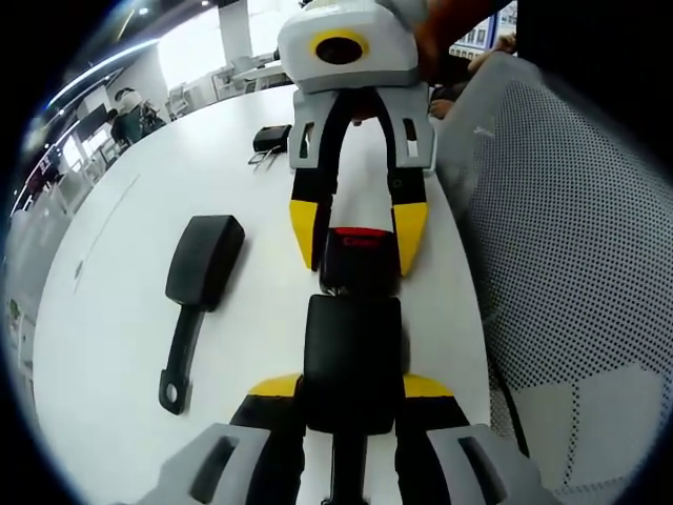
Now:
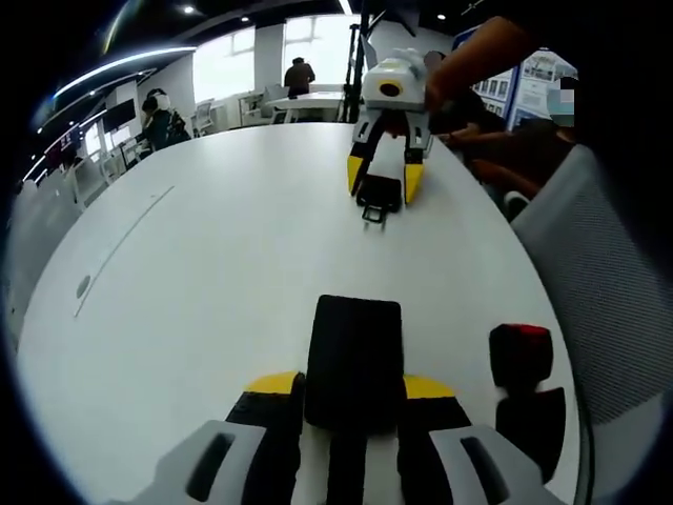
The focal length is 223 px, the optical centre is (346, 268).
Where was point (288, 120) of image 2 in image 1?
[259, 88]
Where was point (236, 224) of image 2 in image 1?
[175, 187]
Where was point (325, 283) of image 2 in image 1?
[216, 211]
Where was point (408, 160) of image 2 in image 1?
moved
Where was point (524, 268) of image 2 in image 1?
hidden
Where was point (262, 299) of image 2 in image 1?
[179, 230]
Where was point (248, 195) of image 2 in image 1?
[189, 163]
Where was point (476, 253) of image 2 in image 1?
[359, 167]
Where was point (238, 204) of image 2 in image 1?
[180, 172]
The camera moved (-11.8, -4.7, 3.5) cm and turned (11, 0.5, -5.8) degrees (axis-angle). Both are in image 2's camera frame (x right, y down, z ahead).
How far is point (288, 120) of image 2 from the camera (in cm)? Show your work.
Same point in image 1: (259, 88)
Lens distortion: too large to triangulate
Depth by eye: about 164.3 cm
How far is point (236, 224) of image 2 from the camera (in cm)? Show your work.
Same point in image 1: (175, 187)
Lens distortion: too large to triangulate
Depth by eye: about 22.4 cm
